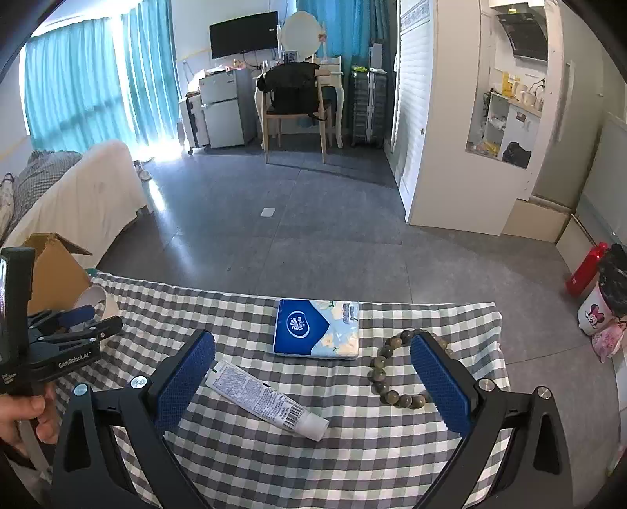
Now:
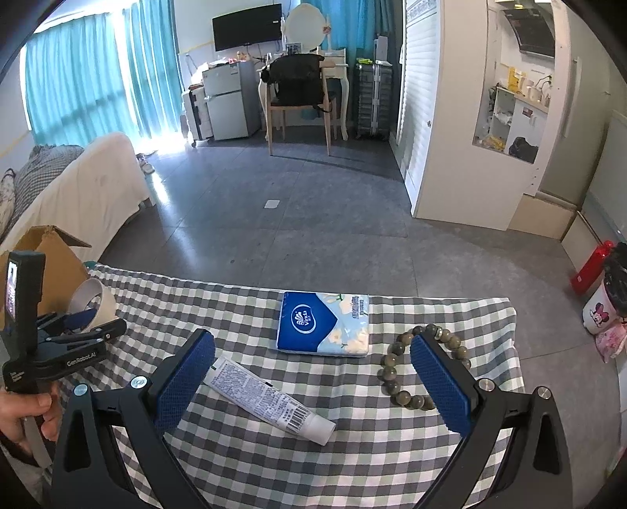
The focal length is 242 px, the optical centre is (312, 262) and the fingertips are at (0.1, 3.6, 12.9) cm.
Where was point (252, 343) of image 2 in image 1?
[250, 347]
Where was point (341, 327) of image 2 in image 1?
[332, 332]
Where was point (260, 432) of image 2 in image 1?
[258, 429]
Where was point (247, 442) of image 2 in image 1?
[247, 440]
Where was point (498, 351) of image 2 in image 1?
[483, 353]
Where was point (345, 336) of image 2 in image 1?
[337, 340]
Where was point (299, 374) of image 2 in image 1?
[294, 376]
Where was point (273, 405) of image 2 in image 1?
[270, 404]
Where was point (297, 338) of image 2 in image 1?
[292, 342]
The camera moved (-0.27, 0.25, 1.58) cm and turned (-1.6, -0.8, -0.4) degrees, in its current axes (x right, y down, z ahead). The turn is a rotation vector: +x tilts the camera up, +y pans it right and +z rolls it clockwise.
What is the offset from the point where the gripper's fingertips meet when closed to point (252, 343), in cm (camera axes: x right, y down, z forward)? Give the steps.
Same point in image 1: (250, 347)
Lens distortion: small
Without the rotation = (250, 347) rotated by (1.6, 0.8, 0.4) degrees = (254, 339)
Shift in y = 339 - 343 = -4 px, too small to triangulate
Depth by eye ≈ 20.3 cm
Right of the camera ≈ -5.4 cm
Down from the camera ≈ 7.2 cm
Offset = (right, down, depth) - fingertips = (-5.4, 7.2, 20.3) - (0.1, 3.6, 12.9) = (-5.5, 3.6, 7.4) cm
Is that point where the fingertips would close? no
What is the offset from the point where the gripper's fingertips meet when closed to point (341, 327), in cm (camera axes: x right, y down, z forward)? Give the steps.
Same point in image 1: (332, 332)
Lens distortion: small
Without the rotation = (332, 332) rotated by (1.6, 0.8, 0.4) degrees = (335, 325)
Shift in x = 335 - 341 = -6 px, too small to triangulate
Depth by eye ≈ 18.6 cm
Right of the camera = (x - centre x) × depth / focal length = (341 - 312) × 18.6 / 242 = 2.2 cm
Down from the camera = (y - centre y) × depth / focal length = (327 - 262) × 18.6 / 242 = 5.0 cm
Offset = (right, down, depth) - fingertips = (2.2, 5.0, 18.6) - (0.1, 3.6, 12.9) = (2.1, 1.4, 5.7) cm
Is that point where the fingertips would close? no
